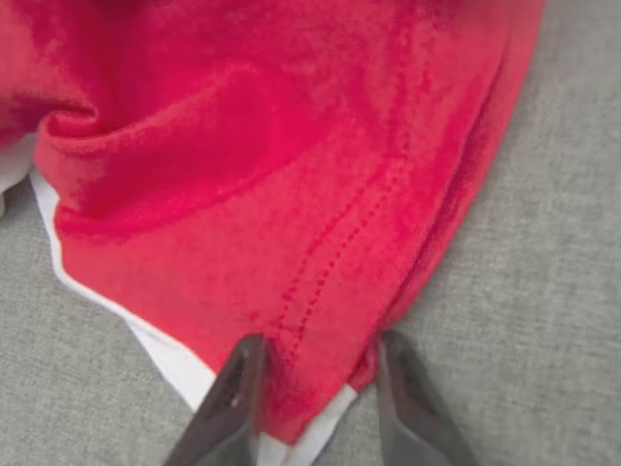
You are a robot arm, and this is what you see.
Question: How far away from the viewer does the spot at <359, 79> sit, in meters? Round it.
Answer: 0.11 m.

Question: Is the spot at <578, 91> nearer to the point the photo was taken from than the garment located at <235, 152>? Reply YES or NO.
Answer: YES.

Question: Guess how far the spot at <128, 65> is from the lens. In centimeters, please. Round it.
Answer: 14 cm.

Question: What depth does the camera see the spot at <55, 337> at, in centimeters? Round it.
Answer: 13 cm.

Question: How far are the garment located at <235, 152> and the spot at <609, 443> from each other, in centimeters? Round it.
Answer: 9 cm.

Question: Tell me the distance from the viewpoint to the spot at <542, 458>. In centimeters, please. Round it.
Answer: 7 cm.

